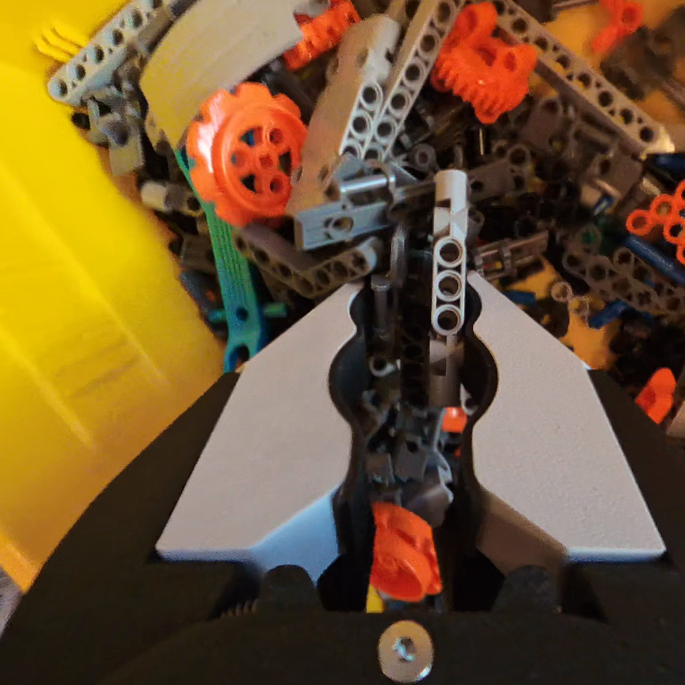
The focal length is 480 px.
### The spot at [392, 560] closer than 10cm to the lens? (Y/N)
N

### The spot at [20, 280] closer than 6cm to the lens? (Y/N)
N

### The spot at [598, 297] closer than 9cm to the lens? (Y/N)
N

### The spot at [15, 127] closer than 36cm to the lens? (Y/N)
Y

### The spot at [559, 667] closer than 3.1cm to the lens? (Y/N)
N

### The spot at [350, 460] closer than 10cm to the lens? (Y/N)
Y

